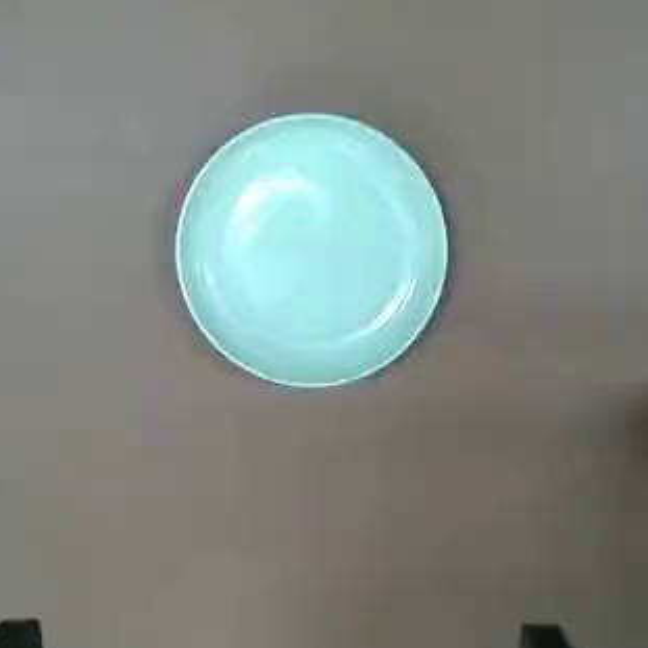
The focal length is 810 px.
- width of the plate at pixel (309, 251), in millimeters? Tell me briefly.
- The plate at pixel (309, 251) measures 201 mm across.
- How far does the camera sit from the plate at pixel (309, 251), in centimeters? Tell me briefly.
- From the viewpoint of this photo, the plate at pixel (309, 251) is 60.9 cm away.
